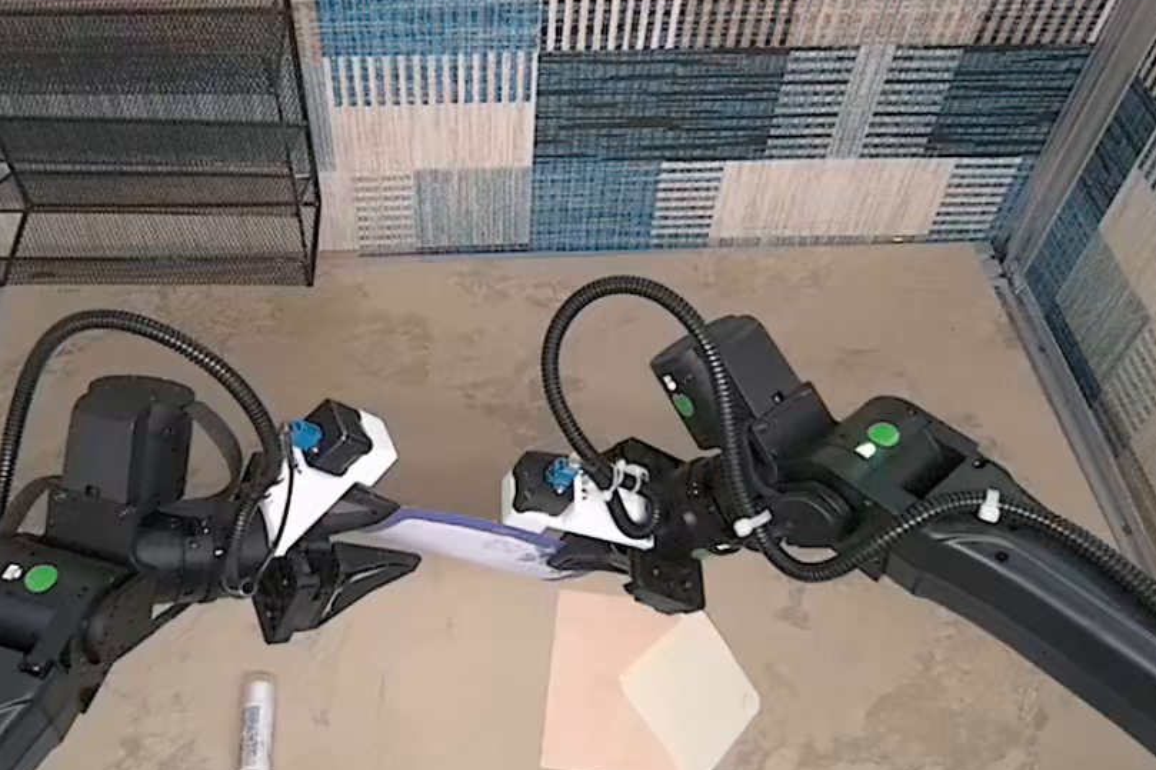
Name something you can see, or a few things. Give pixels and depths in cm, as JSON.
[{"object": "pink envelope with open flap", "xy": [650, 693], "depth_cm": 91.2}, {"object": "white glue stick", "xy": [257, 695], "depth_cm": 89.7}, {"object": "black wire shelf rack", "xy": [100, 119], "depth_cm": 111.6}]
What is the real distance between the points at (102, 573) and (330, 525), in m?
0.20
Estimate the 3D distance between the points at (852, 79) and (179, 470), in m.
0.82
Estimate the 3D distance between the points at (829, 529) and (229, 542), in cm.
32.3
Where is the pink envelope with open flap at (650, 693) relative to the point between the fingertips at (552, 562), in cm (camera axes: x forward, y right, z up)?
16.6, 9.7, -14.1
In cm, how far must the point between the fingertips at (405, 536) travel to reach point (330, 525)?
4.9
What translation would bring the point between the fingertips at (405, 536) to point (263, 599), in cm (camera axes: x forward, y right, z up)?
-5.6, -8.2, -2.9
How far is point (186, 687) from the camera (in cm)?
92.0
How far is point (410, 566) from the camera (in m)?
0.69
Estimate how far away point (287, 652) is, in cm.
94.2
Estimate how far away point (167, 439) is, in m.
0.58
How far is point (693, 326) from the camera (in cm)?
55.8
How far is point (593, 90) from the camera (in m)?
1.10
